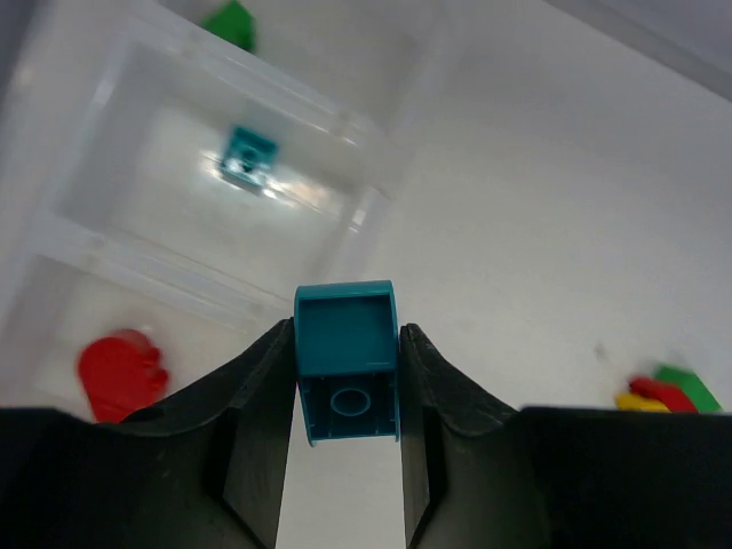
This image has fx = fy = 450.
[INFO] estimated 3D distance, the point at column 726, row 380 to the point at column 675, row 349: 7 cm
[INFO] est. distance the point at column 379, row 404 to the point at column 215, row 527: 8 cm
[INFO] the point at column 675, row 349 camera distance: 41 cm
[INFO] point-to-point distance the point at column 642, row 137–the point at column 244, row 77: 35 cm
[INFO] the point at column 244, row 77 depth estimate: 24 cm
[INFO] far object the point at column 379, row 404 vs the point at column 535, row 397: the point at column 535, row 397
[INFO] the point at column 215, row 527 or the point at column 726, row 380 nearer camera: the point at column 215, row 527
